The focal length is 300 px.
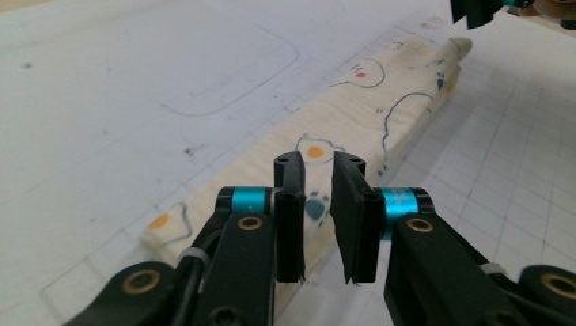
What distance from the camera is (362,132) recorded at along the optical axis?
188 mm

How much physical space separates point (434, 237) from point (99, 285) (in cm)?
14.5

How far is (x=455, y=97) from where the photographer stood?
0.891 feet

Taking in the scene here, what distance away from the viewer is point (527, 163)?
8.91 inches

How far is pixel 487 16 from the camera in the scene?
22.7 cm

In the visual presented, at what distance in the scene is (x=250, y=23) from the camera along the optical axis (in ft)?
1.021

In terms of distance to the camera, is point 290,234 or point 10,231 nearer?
point 290,234

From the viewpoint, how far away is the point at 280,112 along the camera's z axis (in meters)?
0.228

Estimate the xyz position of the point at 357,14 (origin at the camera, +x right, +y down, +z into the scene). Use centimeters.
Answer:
(8.5, -18.3, 36.1)

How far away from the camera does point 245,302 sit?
0.046m

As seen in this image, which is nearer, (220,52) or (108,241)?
(108,241)

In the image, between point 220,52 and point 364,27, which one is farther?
point 364,27

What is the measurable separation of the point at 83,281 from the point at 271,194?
116mm

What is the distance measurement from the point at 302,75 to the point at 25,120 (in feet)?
0.668

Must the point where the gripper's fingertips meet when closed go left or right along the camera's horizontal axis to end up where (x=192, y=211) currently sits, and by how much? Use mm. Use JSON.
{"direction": "left", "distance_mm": 53}

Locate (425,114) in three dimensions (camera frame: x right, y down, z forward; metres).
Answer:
(0.100, -0.035, 0.215)

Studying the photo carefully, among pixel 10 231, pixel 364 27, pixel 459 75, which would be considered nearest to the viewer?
pixel 10 231

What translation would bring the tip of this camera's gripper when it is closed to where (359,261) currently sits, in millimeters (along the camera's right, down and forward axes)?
(8, 17, -39)

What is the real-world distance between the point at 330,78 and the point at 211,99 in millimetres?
109

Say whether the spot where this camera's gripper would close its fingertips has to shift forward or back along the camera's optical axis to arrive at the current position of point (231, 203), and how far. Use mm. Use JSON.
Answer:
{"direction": "back", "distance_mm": 33}

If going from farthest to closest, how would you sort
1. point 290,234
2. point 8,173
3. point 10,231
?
point 8,173
point 10,231
point 290,234

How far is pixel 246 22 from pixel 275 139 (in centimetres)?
19.1

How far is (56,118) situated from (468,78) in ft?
1.168

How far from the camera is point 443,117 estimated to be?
0.249 metres

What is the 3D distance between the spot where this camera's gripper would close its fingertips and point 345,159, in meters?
0.020

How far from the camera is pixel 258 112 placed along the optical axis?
0.736 ft

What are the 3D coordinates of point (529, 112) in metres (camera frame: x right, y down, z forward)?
(0.224, -0.047, 0.272)
